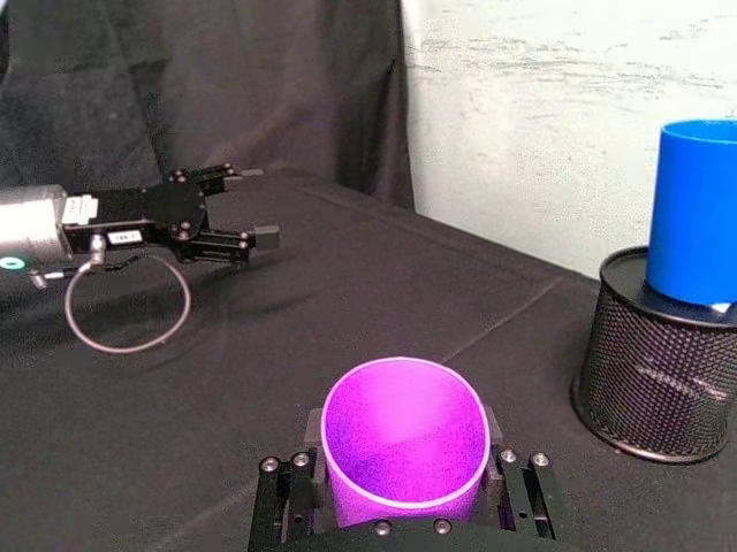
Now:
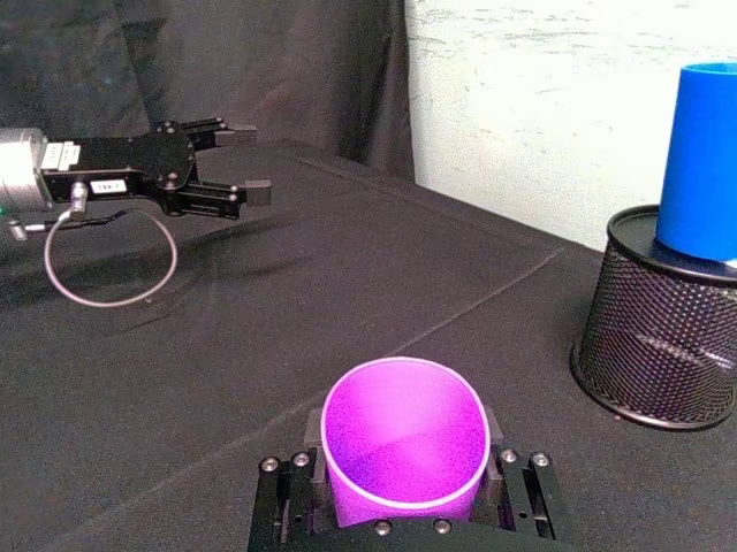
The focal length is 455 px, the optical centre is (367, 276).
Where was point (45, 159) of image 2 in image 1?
[65, 213]
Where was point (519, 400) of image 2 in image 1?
[522, 436]
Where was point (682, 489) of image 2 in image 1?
[680, 523]
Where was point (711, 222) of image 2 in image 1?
[694, 270]
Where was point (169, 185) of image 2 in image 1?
[183, 235]
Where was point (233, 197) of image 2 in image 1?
[243, 244]
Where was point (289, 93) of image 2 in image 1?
[290, 124]
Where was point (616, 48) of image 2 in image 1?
[606, 77]
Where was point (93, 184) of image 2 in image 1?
[111, 235]
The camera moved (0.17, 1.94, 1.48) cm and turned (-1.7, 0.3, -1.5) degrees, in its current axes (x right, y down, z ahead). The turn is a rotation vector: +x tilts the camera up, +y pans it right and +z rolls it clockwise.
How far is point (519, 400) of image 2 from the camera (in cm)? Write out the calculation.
In image 1: (522, 436)
Lens distortion: small
Corrected for the turn = (522, 436) rotated by (1.7, -0.3, 1.5) degrees = (514, 425)
Disparity in y = 425 - 400 = 25 px
Pixels from centre = 425 - 276 = 149 px
Depth = (focal length * move down - pixels from centre * move ahead) / disparity = (455 * 1.94 - 149 * 1.48) / 25 = (882.7 - 220.52) / 25 = 662.18 / 25 = 26.5 cm
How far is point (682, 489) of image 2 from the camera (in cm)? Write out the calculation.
In image 1: (680, 523)
Lens distortion: small
Corrected for the turn = (680, 523) rotated by (1.7, -0.3, 1.5) degrees = (665, 513)
Disparity in y = 513 - 489 = 24 px
Pixels from centre = 513 - 276 = 237 px
Depth = (focal length * move down - pixels from centre * move ahead) / disparity = (455 * 1.94 - 237 * 1.48) / 24 = (882.7 - 350.76) / 24 = 531.94 / 24 = 22.2 cm
